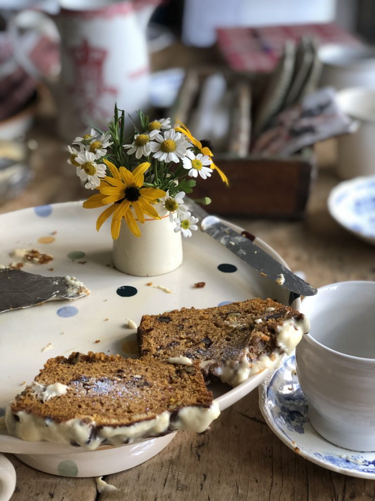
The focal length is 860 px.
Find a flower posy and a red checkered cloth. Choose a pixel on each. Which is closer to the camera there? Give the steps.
Flower posy: pixel (141, 171), depth ≈ 58.3 cm
Red checkered cloth: pixel (272, 43), depth ≈ 129.3 cm
Depths: 58.3 < 129.3
Closer to the camera: flower posy
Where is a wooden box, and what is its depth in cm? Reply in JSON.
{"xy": [249, 169], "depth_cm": 86.6}
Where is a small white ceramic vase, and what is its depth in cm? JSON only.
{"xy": [148, 248], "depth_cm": 63.7}
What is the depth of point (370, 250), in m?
0.87
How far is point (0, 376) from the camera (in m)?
0.55
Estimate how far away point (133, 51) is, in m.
1.00
